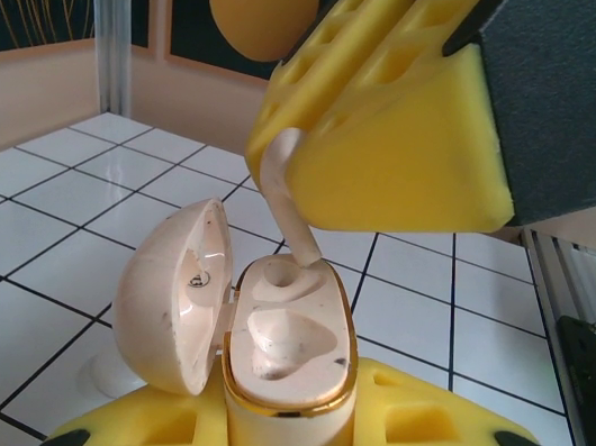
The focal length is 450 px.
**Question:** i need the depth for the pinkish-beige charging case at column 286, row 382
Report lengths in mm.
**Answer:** 66

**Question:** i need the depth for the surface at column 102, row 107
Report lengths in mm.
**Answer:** 794

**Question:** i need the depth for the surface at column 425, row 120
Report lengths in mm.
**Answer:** 72

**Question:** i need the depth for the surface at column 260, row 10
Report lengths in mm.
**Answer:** 668

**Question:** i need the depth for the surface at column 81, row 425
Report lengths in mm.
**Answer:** 62

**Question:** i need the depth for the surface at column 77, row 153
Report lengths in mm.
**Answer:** 608

